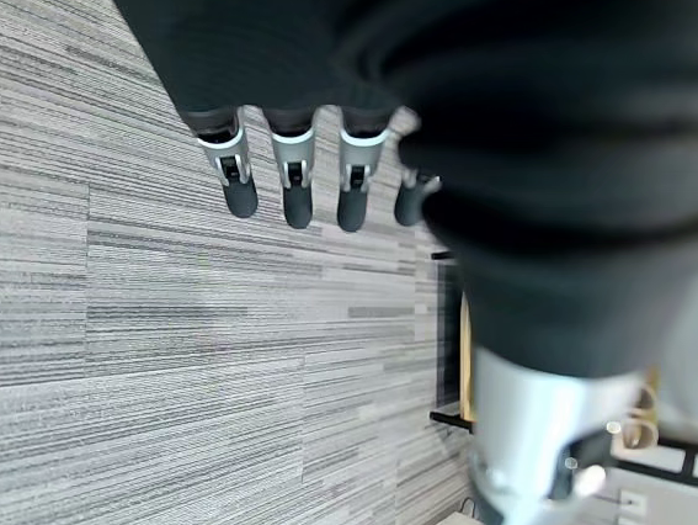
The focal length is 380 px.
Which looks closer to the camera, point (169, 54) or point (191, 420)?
point (169, 54)

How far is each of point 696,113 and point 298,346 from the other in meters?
0.858

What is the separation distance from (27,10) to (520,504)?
30.16 inches

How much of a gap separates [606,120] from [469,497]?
1683mm

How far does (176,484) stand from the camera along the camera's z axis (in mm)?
657

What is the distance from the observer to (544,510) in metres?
0.061

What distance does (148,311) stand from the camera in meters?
0.636

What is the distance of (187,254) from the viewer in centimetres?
68.7

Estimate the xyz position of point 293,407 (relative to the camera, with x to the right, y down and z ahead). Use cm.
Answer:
(-12.4, 32.5, 84.2)

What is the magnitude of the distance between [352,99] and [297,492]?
3.092ft

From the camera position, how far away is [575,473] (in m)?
0.058

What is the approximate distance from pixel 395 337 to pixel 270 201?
550 mm

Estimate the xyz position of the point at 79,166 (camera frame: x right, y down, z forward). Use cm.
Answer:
(-39.3, -13.8, 57.5)

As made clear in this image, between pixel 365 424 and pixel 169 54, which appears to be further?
pixel 365 424

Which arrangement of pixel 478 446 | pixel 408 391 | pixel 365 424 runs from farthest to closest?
pixel 408 391 > pixel 365 424 > pixel 478 446

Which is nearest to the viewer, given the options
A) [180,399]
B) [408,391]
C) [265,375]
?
[180,399]

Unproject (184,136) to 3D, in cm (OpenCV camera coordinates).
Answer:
(-28.6, -21.8, 68.7)

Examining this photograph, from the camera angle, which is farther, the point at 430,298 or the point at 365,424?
the point at 430,298

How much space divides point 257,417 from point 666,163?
83.7 cm

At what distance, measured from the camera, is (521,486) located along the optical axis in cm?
6.3

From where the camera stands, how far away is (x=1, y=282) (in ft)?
1.665

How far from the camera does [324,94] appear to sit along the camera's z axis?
0.083m

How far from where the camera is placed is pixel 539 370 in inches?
2.31
